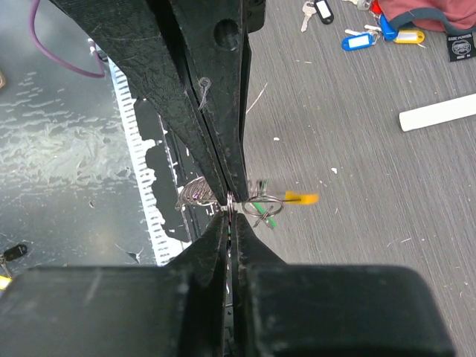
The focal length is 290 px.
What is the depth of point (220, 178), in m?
0.128
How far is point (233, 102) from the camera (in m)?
0.103
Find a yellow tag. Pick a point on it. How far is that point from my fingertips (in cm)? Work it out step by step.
Where the fingertips would meet: pixel (229, 216), depth ≈ 14.9 cm
Yellow tag: pixel (407, 36), depth ≈ 45.7 cm
Forward = object depth - fingertip depth = 45.7 - 14.9 = 30.8 cm
Right of the fingertips ≈ 27.6 cm
Down from the fingertips ≈ -24.7 cm
Distance = √(forward² + right² + down²) = √(30.8² + 27.6² + (-24.7)²) = 48.2 cm
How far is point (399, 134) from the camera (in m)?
0.459
